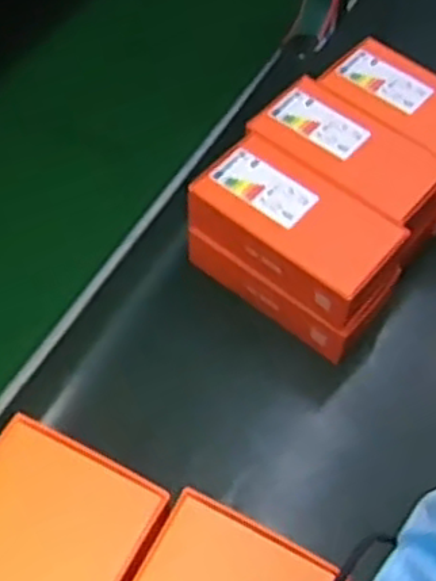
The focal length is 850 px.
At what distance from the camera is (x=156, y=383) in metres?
0.79

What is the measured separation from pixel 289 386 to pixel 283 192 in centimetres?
18.6

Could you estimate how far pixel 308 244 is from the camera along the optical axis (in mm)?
762

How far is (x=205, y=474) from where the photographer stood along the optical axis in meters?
0.78

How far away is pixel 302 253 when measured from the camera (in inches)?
29.71

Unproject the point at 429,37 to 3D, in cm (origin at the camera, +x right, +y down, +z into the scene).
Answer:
(32.3, -38.5, 124.3)

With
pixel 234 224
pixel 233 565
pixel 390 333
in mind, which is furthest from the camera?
pixel 390 333

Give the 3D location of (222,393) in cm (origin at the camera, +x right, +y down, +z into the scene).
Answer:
(0.5, 9.5, 80.9)

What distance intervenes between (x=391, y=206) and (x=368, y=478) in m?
0.26

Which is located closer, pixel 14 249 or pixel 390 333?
pixel 390 333

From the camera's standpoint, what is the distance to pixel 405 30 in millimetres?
1286

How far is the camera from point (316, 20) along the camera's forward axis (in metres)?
1.04

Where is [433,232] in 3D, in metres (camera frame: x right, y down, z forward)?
(0.229, -0.061, 0.884)

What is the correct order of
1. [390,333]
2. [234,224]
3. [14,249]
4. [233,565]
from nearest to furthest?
[233,565] < [234,224] < [390,333] < [14,249]

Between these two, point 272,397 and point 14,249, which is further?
point 14,249

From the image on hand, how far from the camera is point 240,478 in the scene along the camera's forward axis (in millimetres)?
789

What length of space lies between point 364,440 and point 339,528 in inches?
3.32

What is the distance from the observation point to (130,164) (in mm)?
931

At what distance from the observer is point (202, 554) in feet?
1.44

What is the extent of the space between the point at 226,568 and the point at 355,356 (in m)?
0.42

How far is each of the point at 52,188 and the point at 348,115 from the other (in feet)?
1.10

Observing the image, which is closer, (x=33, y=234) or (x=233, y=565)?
(x=233, y=565)
